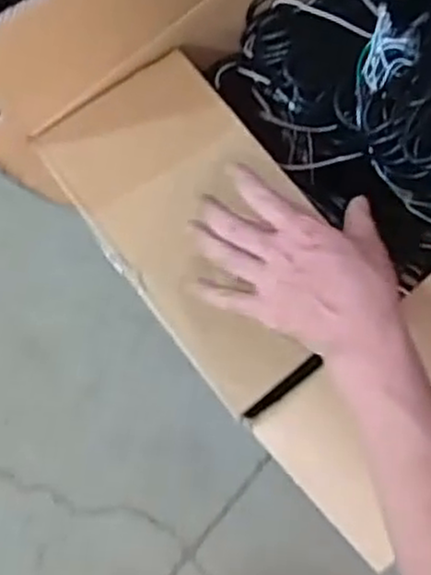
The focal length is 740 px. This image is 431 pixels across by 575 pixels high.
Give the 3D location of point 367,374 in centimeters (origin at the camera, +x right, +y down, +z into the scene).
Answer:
(10.5, 5.9, 51.3)

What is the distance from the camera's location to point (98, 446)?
1591mm

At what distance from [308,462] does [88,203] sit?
0.30 meters

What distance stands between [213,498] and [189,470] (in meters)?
0.07

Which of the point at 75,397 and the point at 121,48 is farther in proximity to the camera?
the point at 75,397

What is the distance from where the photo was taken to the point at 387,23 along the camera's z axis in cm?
73.4

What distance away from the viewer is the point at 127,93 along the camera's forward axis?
0.71m

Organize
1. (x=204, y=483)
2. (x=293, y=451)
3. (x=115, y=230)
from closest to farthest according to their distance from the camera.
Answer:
(x=293, y=451) < (x=115, y=230) < (x=204, y=483)

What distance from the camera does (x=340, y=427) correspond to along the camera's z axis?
0.61 m

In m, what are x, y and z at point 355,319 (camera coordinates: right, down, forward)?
(0.100, 0.022, 0.524)

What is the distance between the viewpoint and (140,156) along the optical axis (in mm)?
698

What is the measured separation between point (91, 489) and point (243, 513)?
0.30 meters

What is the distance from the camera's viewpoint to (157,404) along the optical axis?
163.8 centimetres

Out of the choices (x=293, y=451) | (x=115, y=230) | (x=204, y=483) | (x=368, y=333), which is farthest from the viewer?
(x=204, y=483)

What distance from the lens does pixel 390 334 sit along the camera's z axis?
0.52 meters

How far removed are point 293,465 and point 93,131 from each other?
1.147ft

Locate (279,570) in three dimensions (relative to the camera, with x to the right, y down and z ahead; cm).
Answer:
(13.2, 54.2, 153.2)

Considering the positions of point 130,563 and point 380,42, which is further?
point 130,563

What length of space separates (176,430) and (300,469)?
3.355 feet

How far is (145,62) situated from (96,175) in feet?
0.40

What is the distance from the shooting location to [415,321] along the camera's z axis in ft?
2.01

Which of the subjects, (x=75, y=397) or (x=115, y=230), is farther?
(x=75, y=397)

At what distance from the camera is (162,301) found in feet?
2.14
